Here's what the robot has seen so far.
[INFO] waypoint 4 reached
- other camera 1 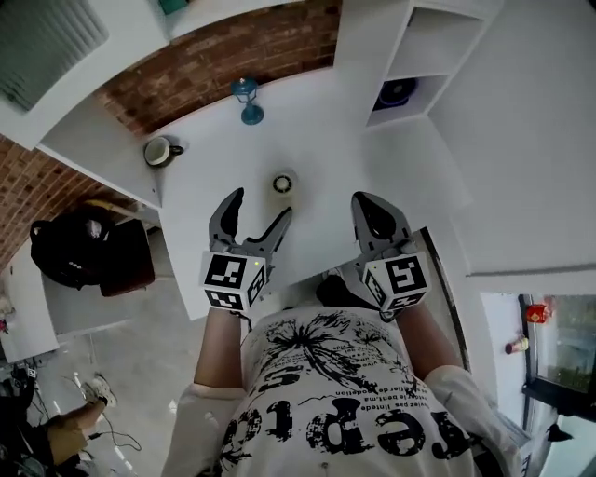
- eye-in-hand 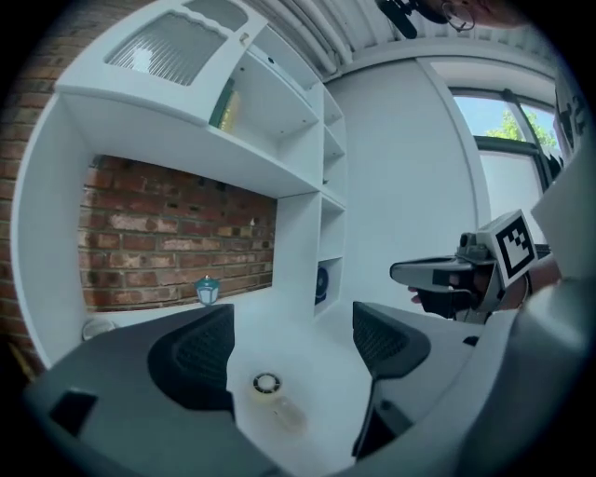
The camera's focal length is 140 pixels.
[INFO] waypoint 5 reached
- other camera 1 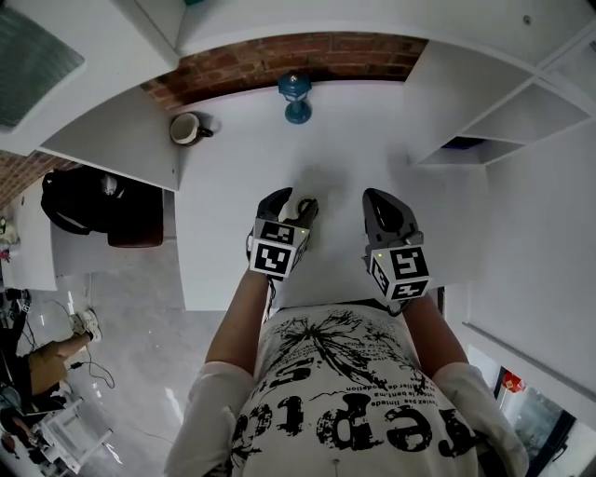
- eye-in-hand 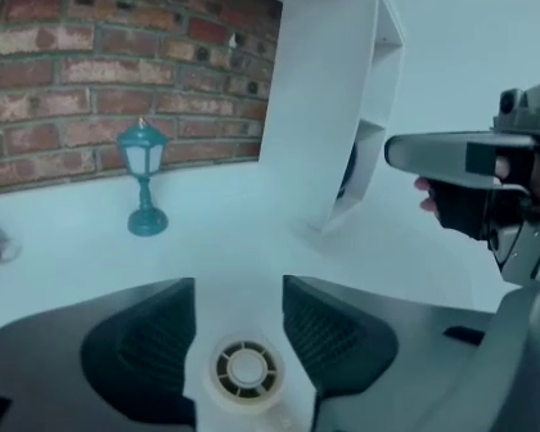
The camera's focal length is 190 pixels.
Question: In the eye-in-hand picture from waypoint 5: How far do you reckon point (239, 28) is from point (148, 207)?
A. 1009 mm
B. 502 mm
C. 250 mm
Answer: B. 502 mm

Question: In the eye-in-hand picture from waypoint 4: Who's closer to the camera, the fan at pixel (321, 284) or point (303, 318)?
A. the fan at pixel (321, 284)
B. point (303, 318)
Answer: B. point (303, 318)

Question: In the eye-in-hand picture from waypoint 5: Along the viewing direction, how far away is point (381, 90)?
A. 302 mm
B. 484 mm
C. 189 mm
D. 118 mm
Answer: B. 484 mm

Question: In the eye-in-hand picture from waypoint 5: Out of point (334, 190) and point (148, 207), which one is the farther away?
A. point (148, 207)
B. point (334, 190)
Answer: B. point (334, 190)

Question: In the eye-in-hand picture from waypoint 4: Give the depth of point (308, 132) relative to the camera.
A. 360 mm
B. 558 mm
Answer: B. 558 mm

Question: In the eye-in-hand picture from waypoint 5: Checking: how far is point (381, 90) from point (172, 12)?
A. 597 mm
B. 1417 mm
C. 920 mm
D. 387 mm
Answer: A. 597 mm

